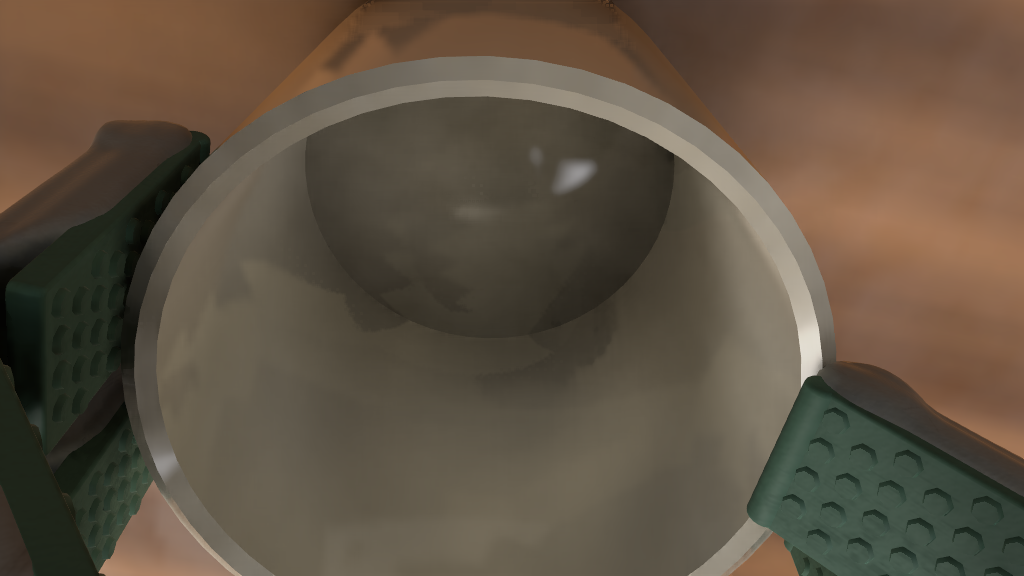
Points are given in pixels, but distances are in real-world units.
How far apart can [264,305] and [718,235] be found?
74 millimetres

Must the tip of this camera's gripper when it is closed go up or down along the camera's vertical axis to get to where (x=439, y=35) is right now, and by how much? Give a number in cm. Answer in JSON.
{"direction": "up", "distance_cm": 4.1}

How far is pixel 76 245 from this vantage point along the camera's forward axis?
0.301 ft

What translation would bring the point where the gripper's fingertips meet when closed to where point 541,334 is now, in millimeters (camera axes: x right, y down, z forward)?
(3, -4, 59)

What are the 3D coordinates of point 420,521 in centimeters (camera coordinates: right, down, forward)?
(-1.4, 3.7, 14.5)

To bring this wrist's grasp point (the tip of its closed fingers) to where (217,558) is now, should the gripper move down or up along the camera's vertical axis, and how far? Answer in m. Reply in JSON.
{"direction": "down", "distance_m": 0.022}

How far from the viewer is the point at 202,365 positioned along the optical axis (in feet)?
0.402

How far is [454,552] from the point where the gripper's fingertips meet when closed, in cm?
3.0

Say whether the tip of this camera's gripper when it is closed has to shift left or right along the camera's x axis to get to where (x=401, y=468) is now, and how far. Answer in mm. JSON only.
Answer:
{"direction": "left", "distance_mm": 21}

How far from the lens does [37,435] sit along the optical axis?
7.0cm

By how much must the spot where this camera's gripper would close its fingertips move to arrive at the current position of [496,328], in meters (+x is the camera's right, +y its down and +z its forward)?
(-0.006, -0.005, 0.060)

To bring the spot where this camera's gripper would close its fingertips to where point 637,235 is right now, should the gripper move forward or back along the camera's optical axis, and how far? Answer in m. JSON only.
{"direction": "forward", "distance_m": 0.050}

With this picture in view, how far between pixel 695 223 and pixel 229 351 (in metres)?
0.081

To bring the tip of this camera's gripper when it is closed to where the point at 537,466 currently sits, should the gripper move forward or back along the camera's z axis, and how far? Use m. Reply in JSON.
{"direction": "forward", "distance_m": 0.022}

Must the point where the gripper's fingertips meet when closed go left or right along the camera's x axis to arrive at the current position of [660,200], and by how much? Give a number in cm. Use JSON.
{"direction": "right", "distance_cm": 2.7}

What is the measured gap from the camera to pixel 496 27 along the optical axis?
10.5 centimetres

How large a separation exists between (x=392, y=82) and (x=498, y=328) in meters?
0.109

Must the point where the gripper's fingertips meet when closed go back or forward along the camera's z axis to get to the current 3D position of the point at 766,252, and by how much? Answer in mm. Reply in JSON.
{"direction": "back", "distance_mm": 30}

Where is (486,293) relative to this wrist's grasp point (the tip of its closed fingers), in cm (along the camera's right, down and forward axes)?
(-0.8, -1.2, 5.6)

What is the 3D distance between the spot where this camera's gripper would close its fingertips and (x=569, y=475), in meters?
0.026
